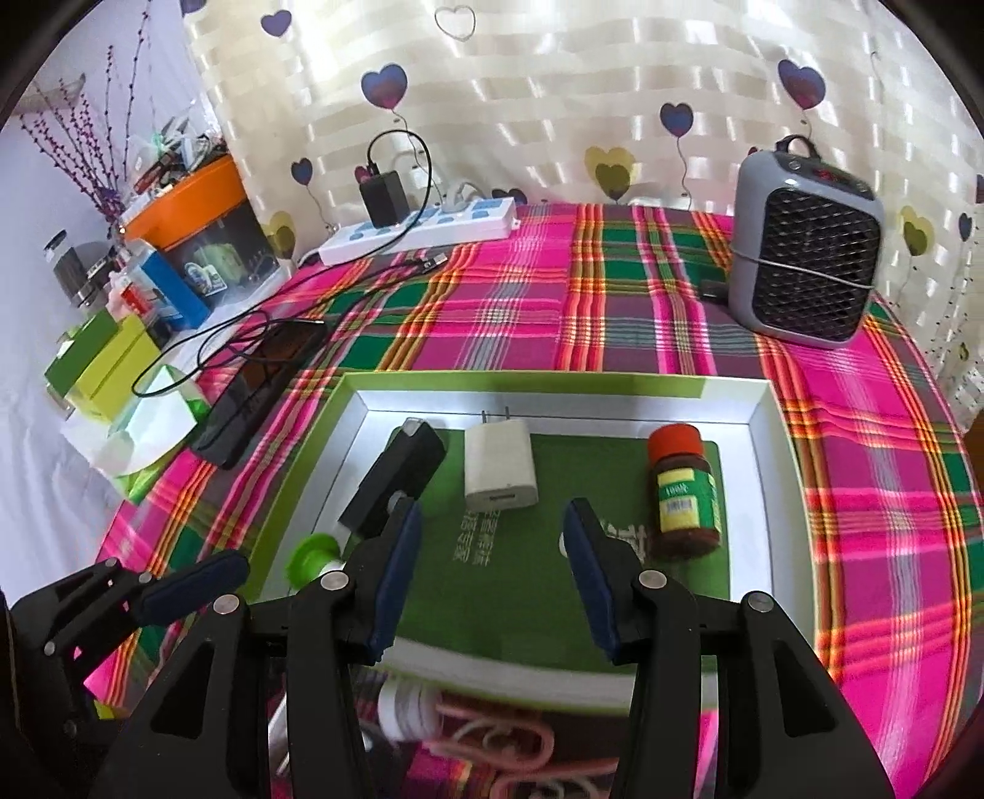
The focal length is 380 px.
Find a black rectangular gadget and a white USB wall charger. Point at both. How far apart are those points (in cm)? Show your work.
Black rectangular gadget: at (394, 480), depth ≈ 17.1 cm
White USB wall charger: at (500, 469), depth ≈ 16.9 cm
Offset in the image plane ≈ 5.0 cm
Depth offset = 17.1 - 16.9 = 0.2 cm
Straight-line distance = sqrt(offset in the image plane^2 + depth offset^2) = sqrt(5.0^2 + 0.2^2) = 5.0 cm
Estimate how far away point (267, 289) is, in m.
0.464
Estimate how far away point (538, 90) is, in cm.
31.1
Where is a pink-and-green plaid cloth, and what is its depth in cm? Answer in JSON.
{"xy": [615, 295], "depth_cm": 27.4}
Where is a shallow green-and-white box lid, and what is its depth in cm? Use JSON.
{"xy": [763, 468], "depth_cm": 15.3}
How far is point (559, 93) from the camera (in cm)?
30.8
